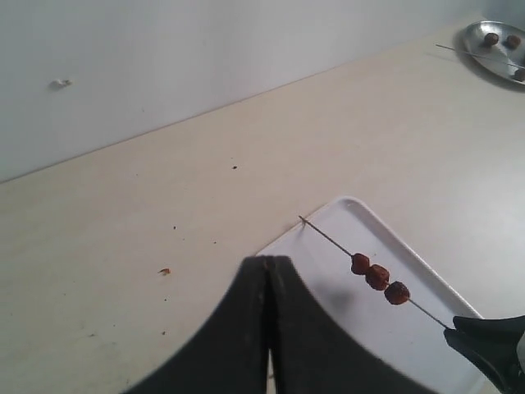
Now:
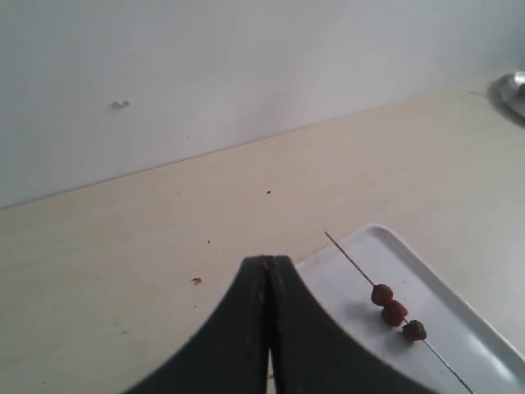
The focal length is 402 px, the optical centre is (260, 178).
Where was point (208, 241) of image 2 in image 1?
[174, 227]
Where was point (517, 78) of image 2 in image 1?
[482, 27]
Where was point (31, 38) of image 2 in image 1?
out of view
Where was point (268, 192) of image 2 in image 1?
[234, 167]
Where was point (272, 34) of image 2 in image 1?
out of view
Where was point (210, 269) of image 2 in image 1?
[179, 258]
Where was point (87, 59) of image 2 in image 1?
[13, 37]
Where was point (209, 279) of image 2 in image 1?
[179, 269]
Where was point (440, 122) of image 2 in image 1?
[406, 79]
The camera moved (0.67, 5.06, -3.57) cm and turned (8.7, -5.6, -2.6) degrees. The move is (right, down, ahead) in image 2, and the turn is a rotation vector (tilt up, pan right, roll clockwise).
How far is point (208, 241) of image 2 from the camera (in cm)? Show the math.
In image 1: (174, 227)
Lens distortion: small
Corrected for the turn = (174, 227) rotated by (-8.7, 5.6, 2.6) degrees = (209, 286)
Disparity in y = 286 - 241 = 45 px
Pixels from centre = 286 - 178 = 108 px
Depth = (focal length * move down - pixels from centre * move ahead) / disparity = (402 * 5.06 - 108 * (-3.57)) / 45 = (2034.12 - (-385.56)) / 45 = 2419.68 / 45 = 53.8 cm
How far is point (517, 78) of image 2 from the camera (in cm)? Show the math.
In image 1: (482, 27)
Lens distortion: small
Corrected for the turn = (482, 27) rotated by (-8.7, 5.6, 2.6) degrees = (531, 98)
Disparity in y = 98 - 78 = 20 px
Pixels from centre = 98 - 178 = -80 px
Depth = (focal length * move down - pixels from centre * move ahead) / disparity = (402 * 5.06 - (-80) * (-3.57)) / 20 = (2034.12 - 285.6) / 20 = 1748.52 / 20 = 87.4 cm
